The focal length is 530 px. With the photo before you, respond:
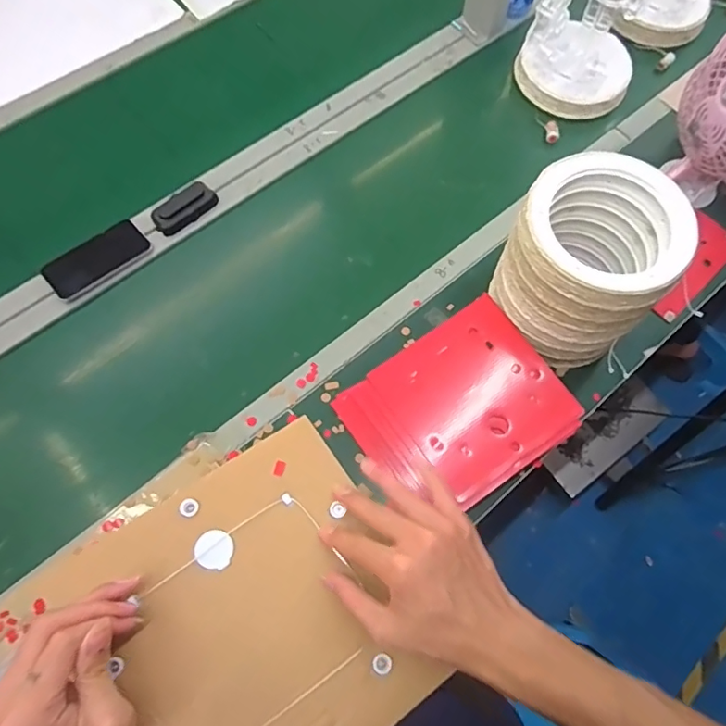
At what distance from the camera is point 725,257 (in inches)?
34.24

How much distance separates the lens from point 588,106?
97.3 centimetres

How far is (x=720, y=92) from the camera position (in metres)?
0.778

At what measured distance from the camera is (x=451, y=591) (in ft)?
1.045

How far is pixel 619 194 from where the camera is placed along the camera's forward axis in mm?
682

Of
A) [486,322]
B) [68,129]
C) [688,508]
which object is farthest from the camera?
[688,508]

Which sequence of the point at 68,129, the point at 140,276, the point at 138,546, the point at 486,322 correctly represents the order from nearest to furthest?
the point at 138,546 < the point at 486,322 < the point at 140,276 < the point at 68,129

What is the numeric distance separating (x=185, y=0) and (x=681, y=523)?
5.484 feet

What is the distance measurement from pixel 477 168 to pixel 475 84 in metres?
0.191

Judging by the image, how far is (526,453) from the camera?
71.1 cm

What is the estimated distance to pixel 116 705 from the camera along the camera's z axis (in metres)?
0.305

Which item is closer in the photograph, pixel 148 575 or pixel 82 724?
pixel 82 724

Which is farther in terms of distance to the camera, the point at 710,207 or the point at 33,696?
the point at 710,207

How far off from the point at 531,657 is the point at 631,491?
1.245 metres

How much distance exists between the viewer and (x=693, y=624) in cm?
129.7

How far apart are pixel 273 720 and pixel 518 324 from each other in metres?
0.579

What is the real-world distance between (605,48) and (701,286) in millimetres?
468

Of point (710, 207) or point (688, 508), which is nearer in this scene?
point (710, 207)

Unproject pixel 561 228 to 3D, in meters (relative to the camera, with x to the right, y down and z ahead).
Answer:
(0.299, -0.198, 0.775)

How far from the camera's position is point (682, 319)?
0.819 m

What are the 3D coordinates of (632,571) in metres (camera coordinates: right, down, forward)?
(0.729, 0.562, 1.346)

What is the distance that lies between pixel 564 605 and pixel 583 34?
128.6 centimetres

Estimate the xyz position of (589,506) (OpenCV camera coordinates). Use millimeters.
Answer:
(631, 398, 1401)
